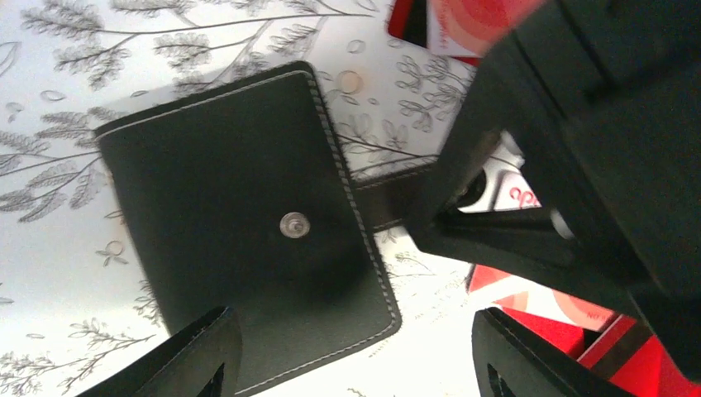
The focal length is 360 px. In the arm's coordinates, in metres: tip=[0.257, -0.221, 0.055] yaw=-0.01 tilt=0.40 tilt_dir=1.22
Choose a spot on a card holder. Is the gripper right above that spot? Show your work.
Card holder: pixel (239, 207)
Going straight down, the gripper lands at: (345, 287)
Gap right in the image ≈ -0.036 m
Gap up in the image ≈ 0.030 m
Image right, in the arm's axes = (cos(yaw), sin(yaw)) = (cos(-0.01), sin(-0.01)) = (1.000, -0.010)
Image up, in the arm's axes = (-sin(yaw), cos(yaw)) = (0.010, 1.000)
Move = gap right · image right + gap up · image up = -0.036 · (1.000, -0.010) + 0.030 · (0.010, 1.000) = (-0.036, 0.030) m
Goal = tip + move = (0.257, -0.221) + (-0.036, 0.030) = (0.221, -0.191) m
Distance to move = √((-0.036)² + 0.030²) = 0.047 m
Lined up (within 0.02 m)? 0.047 ≥ 0.02, so no
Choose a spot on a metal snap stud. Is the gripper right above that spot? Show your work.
Metal snap stud: pixel (293, 223)
Going straight down, the gripper lands at: (345, 287)
Gap right in the image ≈ -0.018 m
Gap up in the image ≈ 0.024 m
Image right, in the arm's axes = (cos(yaw), sin(yaw)) = (cos(-0.01), sin(-0.01)) = (1.000, -0.010)
Image up, in the arm's axes = (-sin(yaw), cos(yaw)) = (0.010, 1.000)
Move = gap right · image right + gap up · image up = -0.018 · (1.000, -0.010) + 0.024 · (0.010, 1.000) = (-0.018, 0.024) m
Goal = tip + move = (0.257, -0.221) + (-0.018, 0.024) = (0.239, -0.197) m
Distance to move = √((-0.018)² + 0.024²) = 0.030 m
Lined up (within 0.02 m)? 0.030 ≥ 0.02, so no
